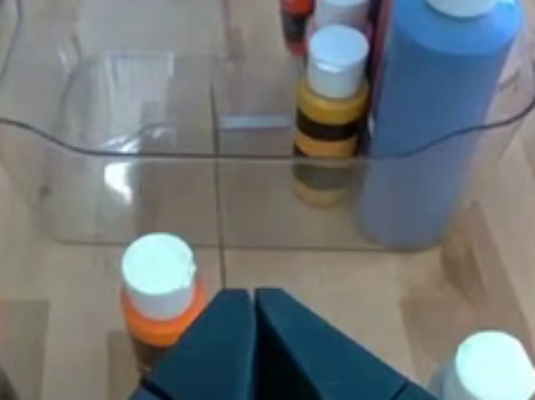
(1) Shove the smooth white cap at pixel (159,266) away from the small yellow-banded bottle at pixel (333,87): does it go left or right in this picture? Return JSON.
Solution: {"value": "left"}
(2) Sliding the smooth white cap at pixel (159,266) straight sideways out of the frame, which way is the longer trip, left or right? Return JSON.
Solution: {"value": "right"}
